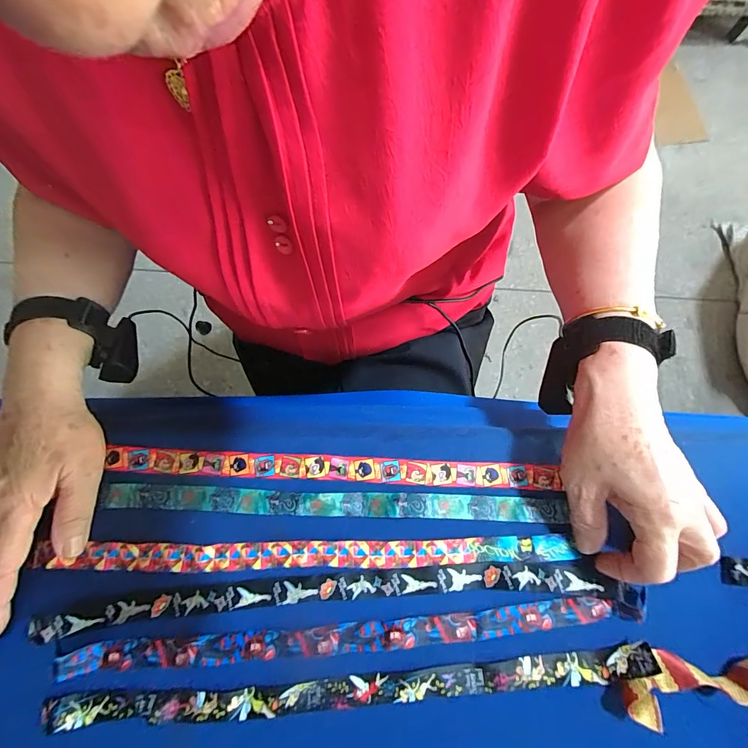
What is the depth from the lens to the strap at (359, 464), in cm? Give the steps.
Edge pixels: (105, 459), (561, 478)
Physical span across the view ≈ 39.2 cm
Apparent span = √((561 - 105)² + (478 - 459)²) = 456 px
Focal length ≈ 360 px
Depth = focal length × physical span / apparent span = 360 × 39.2 / 456 = 30.9 cm
